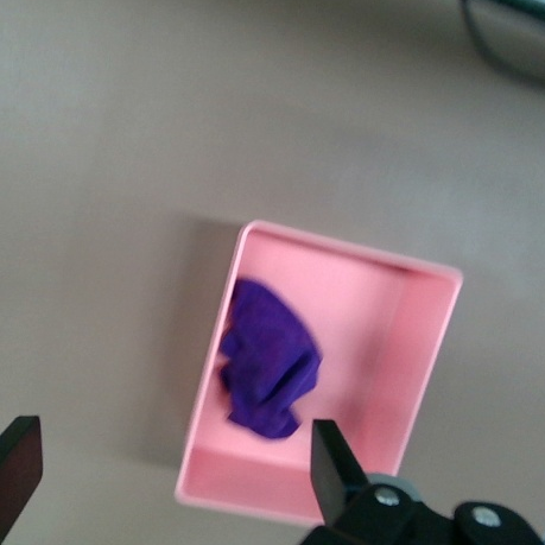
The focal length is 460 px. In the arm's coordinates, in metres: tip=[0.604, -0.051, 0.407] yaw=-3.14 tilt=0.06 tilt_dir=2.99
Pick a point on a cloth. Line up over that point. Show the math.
Cloth: at (271, 352)
Where the gripper would land: (181, 269)
Gap right in the image ≈ 0.100 m
Gap up in the image ≈ -0.088 m
Image right, in the arm's axes = (cos(yaw), sin(yaw)) = (cos(-3.14), sin(-3.14)) = (-1.000, -0.002)
Image up, in the arm's axes = (-sin(yaw), cos(yaw)) = (0.002, -1.000)
Move = gap right * image right + gap up * image up = 0.100 * (-1.000, -0.002) + (-0.088) * (0.002, -1.000) = (-0.100, 0.088) m
Goal = tip + move = (0.604, -0.051) + (-0.100, 0.088) = (0.504, 0.037) m
Length of the move = sqrt((-0.100)^2 + 0.088^2) = 0.133 m
Lined up to begin with (within 0.02 m)? 0.133 >= 0.02, so no
